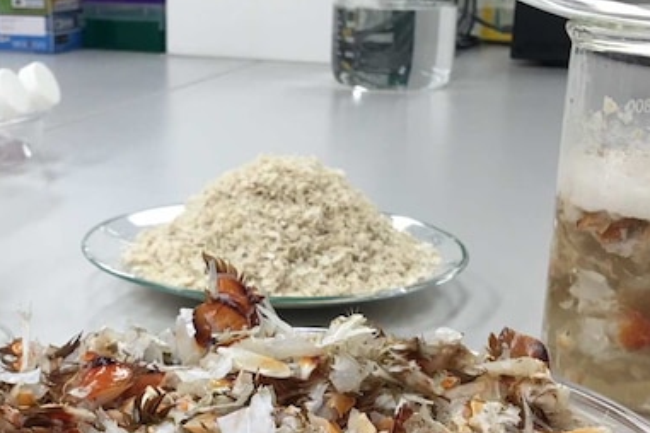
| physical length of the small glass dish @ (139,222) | 16 cm |
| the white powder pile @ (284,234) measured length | 11 cm |
